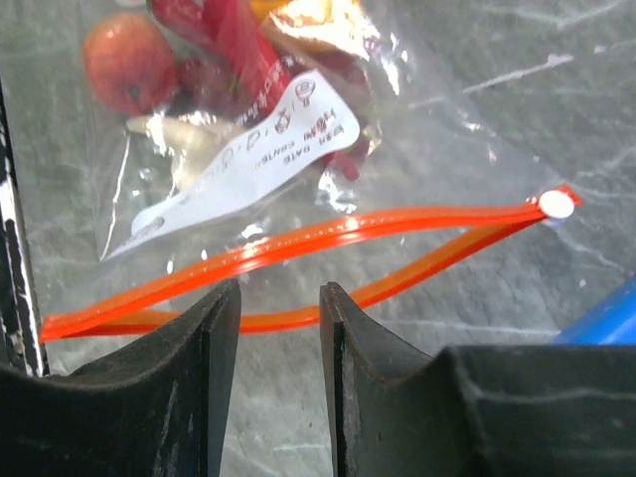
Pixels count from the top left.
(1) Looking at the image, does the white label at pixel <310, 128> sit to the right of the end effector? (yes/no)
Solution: yes
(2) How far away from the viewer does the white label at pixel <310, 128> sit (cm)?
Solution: 19.1
